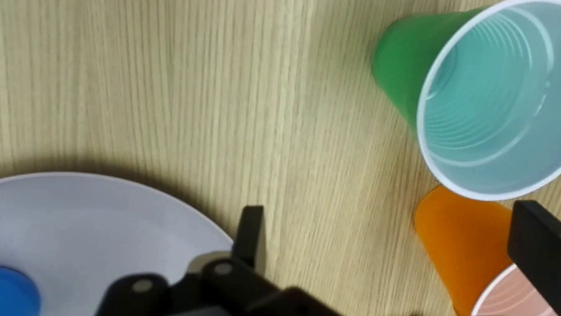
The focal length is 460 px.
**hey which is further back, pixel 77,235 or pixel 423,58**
pixel 77,235

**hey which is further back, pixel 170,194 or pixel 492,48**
pixel 170,194

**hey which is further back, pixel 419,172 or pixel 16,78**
pixel 419,172

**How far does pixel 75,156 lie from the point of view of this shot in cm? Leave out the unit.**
30.2

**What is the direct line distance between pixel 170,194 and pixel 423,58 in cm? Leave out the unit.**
19.5

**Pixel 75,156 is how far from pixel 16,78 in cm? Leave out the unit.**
5.7

